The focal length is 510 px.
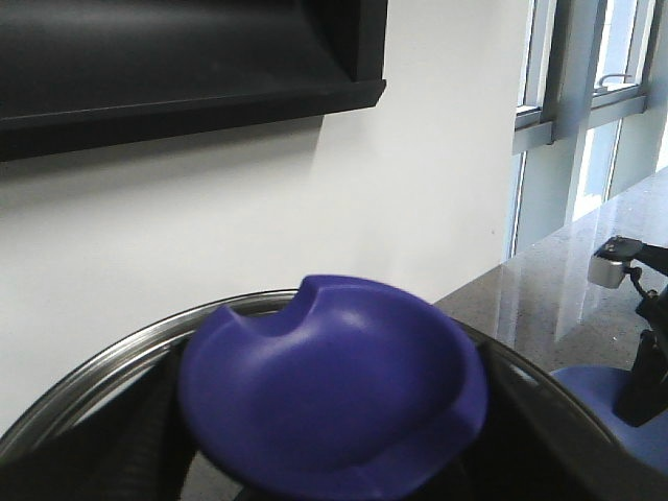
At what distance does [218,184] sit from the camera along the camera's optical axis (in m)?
0.434

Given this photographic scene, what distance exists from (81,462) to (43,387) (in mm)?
363

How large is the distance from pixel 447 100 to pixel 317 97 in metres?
0.274

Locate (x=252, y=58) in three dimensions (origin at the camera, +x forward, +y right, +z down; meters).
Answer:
(0.370, -0.059, -0.122)

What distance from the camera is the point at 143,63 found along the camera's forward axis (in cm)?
31.8

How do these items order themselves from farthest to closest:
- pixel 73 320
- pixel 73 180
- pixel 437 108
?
1. pixel 437 108
2. pixel 73 320
3. pixel 73 180

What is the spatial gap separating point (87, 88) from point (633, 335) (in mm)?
666

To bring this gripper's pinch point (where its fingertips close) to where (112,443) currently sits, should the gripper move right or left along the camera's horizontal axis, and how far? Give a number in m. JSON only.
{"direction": "left", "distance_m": 0.030}

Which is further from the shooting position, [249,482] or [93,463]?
[249,482]

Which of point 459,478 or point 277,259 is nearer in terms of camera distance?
point 459,478

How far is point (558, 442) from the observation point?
0.075m

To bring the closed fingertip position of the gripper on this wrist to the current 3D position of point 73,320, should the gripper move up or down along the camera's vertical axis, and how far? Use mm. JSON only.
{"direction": "down", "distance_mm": 33}

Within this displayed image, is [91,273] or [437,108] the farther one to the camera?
[437,108]

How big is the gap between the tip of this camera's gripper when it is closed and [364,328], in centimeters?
1.4

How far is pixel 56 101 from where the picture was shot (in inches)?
11.02

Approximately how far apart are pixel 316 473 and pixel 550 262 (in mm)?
835

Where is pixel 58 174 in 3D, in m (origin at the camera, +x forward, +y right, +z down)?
(0.346, -0.184, -0.037)

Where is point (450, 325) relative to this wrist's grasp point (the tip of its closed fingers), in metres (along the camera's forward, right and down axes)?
(0.000, 0.027, -0.012)

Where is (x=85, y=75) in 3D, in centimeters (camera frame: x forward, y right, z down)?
(29.4, -14.1, -8.7)

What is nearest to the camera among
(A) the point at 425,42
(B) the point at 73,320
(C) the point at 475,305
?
(B) the point at 73,320

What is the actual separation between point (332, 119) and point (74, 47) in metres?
0.255

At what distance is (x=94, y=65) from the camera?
29.9 cm

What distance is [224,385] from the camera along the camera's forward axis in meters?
0.105

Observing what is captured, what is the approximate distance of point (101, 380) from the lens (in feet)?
0.518

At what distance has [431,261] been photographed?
27.39 inches

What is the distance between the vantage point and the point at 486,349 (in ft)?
0.353

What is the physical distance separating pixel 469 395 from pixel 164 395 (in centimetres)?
5.6
